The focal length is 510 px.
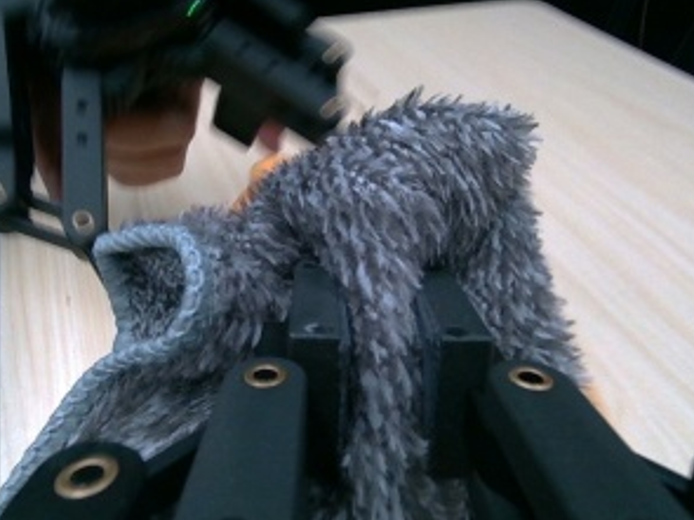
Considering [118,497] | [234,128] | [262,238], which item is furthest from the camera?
[234,128]

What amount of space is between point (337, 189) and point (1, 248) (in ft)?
0.850

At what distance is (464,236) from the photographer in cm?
9.5

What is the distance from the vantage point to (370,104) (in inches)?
16.40

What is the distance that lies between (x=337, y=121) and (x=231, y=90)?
0.036 metres

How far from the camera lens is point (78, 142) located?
13.3 cm

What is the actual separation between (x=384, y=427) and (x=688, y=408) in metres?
0.222

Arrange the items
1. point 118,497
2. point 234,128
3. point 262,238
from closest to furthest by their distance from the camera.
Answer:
point 118,497, point 262,238, point 234,128

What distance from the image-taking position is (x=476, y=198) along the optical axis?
9.4cm

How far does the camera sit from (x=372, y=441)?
7.5 cm

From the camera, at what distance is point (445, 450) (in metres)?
0.077

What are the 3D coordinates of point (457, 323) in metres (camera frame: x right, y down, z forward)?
(0.016, 0.009, 0.076)

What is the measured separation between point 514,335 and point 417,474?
0.112 ft

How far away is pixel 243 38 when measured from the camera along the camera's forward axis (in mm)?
162

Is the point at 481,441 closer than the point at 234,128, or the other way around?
the point at 481,441

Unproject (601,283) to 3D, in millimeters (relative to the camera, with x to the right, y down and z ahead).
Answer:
(140, 13, 290)

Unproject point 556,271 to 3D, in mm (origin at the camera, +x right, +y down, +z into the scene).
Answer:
(117, 7, 294)

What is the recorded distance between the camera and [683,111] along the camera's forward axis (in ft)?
1.491

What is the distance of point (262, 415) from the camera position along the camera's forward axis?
0.060 meters

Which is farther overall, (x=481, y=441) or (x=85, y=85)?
(x=85, y=85)

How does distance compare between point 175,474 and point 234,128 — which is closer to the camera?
point 175,474
